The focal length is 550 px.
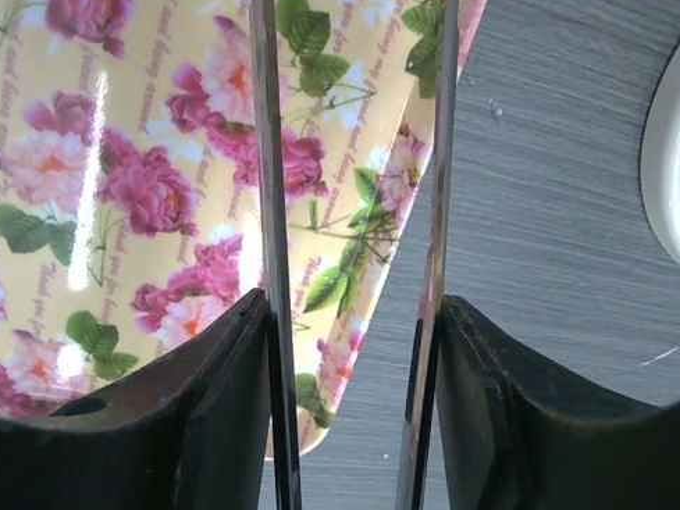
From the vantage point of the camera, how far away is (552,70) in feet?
0.70

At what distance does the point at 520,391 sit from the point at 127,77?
0.17 meters

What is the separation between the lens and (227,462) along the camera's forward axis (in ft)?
0.30

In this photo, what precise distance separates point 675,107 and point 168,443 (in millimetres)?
231

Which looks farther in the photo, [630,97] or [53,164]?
[630,97]

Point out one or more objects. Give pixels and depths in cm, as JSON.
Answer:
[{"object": "flowered tray", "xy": [104, 175], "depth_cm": 20.2}]

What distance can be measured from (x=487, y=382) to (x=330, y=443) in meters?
0.21

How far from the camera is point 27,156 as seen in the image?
195 mm

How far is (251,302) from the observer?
5.09 inches

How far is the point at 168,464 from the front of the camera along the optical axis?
65 mm

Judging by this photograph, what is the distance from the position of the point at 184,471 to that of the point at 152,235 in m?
0.16

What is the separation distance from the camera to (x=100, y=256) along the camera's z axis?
0.708ft

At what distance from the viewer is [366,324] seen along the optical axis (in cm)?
23.4

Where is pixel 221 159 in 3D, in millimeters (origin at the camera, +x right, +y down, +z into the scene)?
(-44, -36, 205)

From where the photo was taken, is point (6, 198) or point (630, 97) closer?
point (6, 198)

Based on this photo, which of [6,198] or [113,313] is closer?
[6,198]

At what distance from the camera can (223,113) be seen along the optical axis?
0.20 metres

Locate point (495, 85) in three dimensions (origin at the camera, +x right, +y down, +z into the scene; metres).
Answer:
(0.062, -0.068, 0.212)
